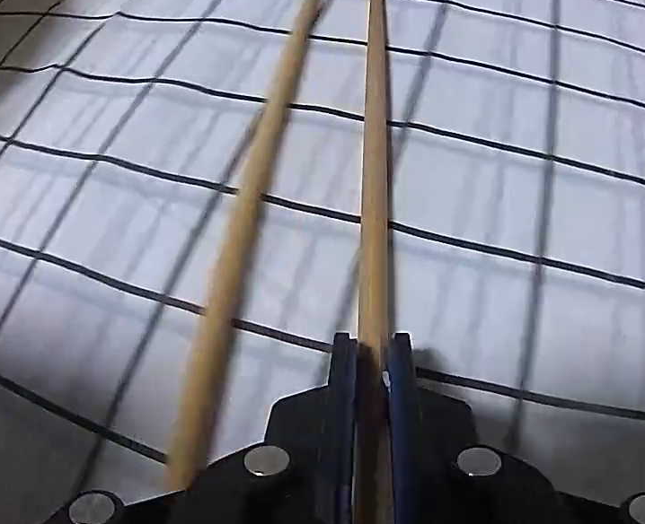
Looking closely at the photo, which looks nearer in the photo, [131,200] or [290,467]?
[290,467]

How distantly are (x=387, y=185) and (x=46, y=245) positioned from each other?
0.106 m

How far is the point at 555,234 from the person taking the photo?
0.147 meters

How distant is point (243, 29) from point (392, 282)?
125 millimetres

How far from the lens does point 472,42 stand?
19.3cm

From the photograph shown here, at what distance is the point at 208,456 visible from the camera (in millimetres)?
121

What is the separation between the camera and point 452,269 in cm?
14.3

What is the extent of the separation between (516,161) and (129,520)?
144 millimetres

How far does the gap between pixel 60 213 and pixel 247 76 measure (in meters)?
0.081

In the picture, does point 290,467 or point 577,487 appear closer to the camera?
point 290,467

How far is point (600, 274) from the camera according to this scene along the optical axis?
0.139 m

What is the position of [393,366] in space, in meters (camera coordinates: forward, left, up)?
(0.108, -0.014, -0.021)

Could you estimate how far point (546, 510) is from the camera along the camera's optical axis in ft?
0.218

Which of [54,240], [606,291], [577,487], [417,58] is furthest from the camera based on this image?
[417,58]

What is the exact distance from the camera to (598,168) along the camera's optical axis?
6.24 inches

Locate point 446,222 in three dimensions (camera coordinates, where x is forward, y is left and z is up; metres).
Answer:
(0.151, -0.034, 0.011)

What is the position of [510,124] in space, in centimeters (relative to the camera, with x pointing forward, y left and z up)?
(17.0, -6.1, 4.5)

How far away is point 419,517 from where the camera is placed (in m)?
0.072

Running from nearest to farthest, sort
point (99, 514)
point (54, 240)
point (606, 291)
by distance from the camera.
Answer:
point (99, 514), point (606, 291), point (54, 240)

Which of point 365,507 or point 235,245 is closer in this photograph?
point 365,507

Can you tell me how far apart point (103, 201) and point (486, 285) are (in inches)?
4.59

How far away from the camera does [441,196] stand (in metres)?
0.156

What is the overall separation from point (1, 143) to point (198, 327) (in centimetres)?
11.9
